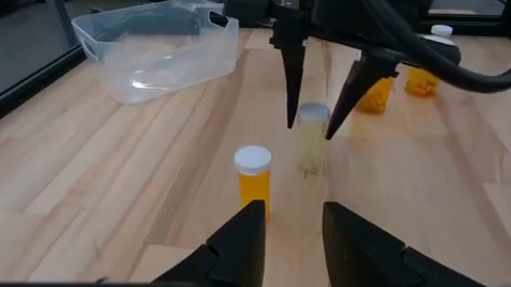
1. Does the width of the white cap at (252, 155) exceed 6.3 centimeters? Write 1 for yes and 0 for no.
0
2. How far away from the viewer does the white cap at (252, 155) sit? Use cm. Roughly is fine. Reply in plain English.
25 centimeters, roughly.
